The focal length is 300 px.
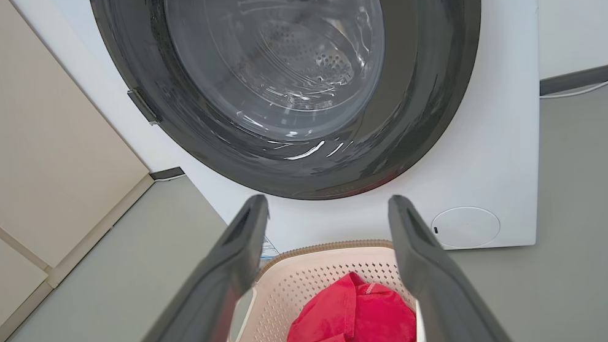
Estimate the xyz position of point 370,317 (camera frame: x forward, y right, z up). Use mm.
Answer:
(483, 105, -232)

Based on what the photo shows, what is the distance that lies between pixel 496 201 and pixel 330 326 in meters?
0.321

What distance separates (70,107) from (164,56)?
1006 millimetres

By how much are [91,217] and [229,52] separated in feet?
3.653

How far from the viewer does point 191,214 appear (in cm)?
110.2

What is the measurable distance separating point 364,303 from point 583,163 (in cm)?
55.1

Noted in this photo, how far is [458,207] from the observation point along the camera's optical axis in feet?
1.548

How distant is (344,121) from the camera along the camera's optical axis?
40.9 cm

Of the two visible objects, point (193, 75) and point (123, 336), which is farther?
point (123, 336)

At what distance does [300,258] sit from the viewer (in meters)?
0.559

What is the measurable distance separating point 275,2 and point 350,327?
1.564 ft

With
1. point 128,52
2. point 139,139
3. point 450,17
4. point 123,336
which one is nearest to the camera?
point 450,17

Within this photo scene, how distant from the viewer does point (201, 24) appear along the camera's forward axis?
1.348ft

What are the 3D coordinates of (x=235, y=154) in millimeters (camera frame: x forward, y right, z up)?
(493, -110, 27)

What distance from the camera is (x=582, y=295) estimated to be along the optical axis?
0.431 meters

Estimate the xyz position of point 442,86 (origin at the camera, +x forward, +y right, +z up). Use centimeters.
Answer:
(30.7, 14.7, 8.9)

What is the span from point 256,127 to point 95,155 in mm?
1073

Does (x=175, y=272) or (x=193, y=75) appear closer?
(x=193, y=75)

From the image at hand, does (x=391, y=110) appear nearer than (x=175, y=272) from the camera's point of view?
Yes

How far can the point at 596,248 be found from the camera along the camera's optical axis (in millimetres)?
469

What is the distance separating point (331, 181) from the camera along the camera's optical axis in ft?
1.506

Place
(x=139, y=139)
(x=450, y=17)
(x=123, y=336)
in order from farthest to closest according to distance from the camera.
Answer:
(x=139, y=139) > (x=123, y=336) > (x=450, y=17)

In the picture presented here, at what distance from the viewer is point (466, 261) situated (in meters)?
0.542
